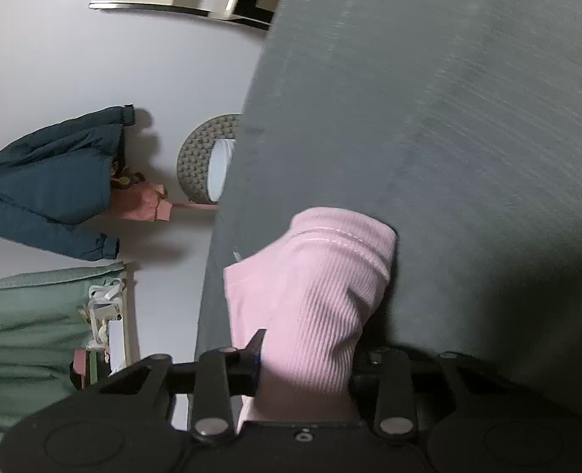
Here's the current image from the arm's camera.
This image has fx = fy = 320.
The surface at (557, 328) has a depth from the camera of 64 millimetres.
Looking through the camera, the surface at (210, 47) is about 1157 millimetres away.
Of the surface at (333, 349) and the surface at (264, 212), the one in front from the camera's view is the surface at (333, 349).
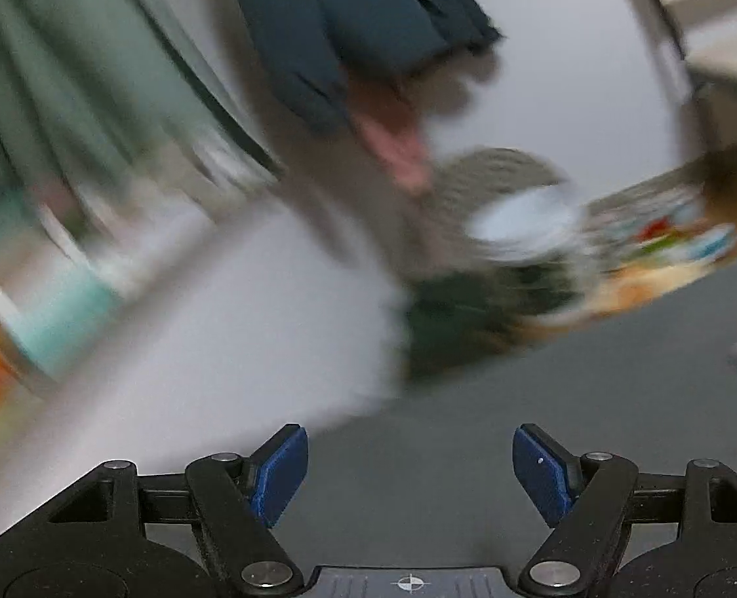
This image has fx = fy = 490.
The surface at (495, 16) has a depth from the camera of 1132 millimetres.
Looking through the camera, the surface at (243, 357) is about 747 millimetres away.
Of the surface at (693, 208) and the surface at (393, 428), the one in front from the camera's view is the surface at (393, 428).
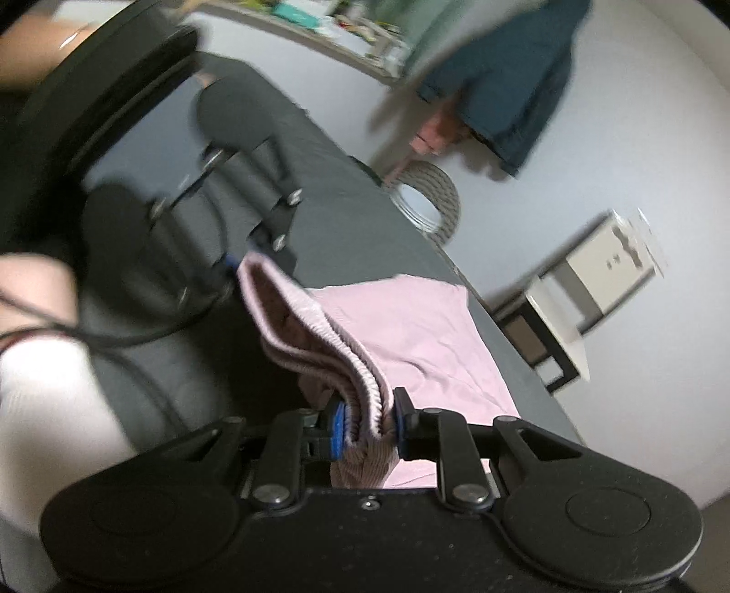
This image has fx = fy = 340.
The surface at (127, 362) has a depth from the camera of 192 millimetres.
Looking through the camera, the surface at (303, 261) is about 373 millimetres away.
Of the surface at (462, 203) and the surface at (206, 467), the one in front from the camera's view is the surface at (206, 467).
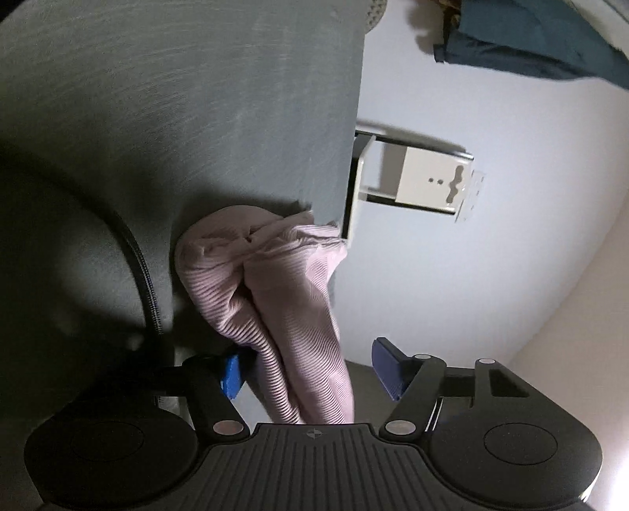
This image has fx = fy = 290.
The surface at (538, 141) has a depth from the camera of 1044 millimetres.
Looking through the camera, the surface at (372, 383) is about 2369 millimetres away.
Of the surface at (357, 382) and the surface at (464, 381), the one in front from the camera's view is the surface at (464, 381).
